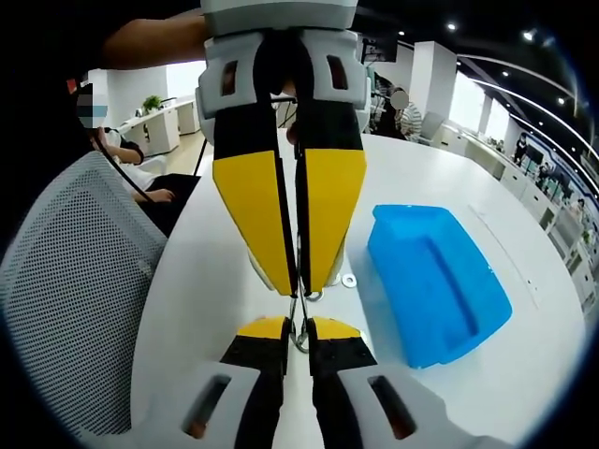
The z-distance from the camera to the point at (444, 318) is 14.9 centimeters.
Along the camera's viewing axis, the container @ (435, 282) is 18.4 centimeters out.
Along the camera's viewing axis, the point at (312, 256) is 6.0 centimeters out.
